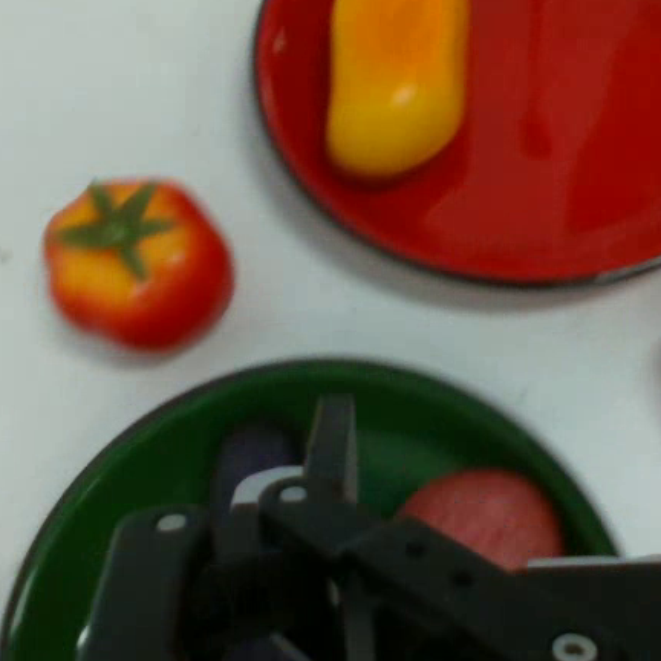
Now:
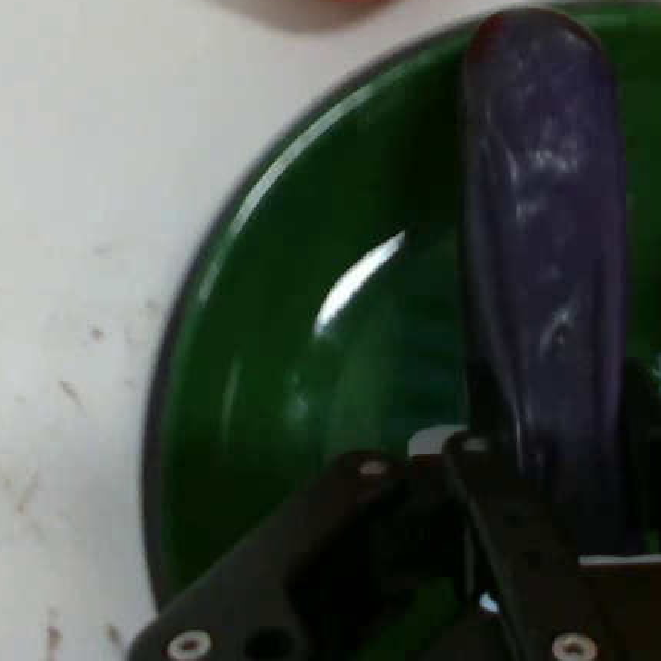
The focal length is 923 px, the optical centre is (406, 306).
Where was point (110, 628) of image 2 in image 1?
out of view
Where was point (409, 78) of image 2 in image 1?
[175, 418]
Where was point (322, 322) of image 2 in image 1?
hidden
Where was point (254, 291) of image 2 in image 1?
[70, 569]
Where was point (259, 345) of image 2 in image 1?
[74, 606]
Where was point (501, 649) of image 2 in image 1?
on the gripper
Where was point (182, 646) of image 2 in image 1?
on the gripper
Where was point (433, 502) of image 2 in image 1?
out of view
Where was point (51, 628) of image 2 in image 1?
out of view
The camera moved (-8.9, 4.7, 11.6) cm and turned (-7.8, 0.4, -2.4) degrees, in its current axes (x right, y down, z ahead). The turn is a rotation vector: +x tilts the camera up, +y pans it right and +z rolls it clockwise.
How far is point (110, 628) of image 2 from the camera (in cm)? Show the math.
Match in image 1: out of view, so can't triangulate
Estimated depth ≈ 22.7 cm
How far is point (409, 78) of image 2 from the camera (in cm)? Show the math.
Match in image 1: (175, 418)
Lens distortion: small
Corrected for the turn = (175, 418) rotated by (7.8, -0.4, 2.4) degrees = (168, 282)
Disparity in x = 168 − 409 = -241 px
Pixels from centre = 168 − 406 = -238 px
Depth = (focal length × move right − pixels from centre × move ahead) / disparity = (923 × (-8.9) − (-238) × 11.6) / (-241) = (-8214.7 − (-2760.8)) / (-241) = -5453.9 / (-241) = 22.6 cm
